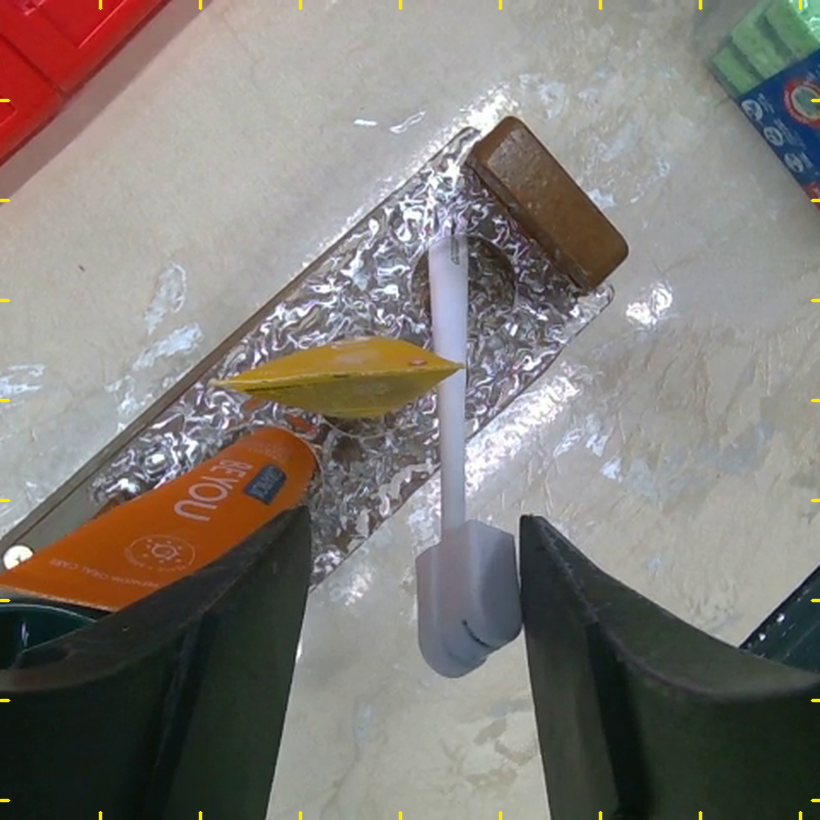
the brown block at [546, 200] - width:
2 cm.
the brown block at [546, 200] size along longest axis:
6 cm.
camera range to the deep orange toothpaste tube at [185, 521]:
15 cm.
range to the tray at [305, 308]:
21 cm.
